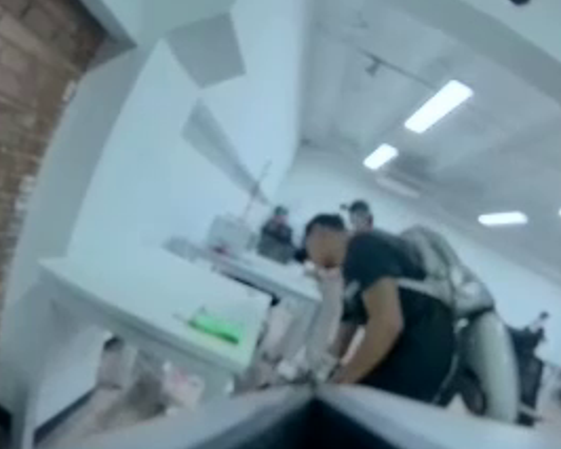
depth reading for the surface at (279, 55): 2.25 metres
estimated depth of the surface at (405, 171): 5.06 metres
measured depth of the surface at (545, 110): 2.24 metres
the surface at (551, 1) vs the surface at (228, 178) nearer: The surface at (551, 1)
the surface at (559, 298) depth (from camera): 4.27 metres
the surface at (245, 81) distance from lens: 1.79 metres
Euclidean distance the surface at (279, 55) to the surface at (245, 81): 0.66 metres
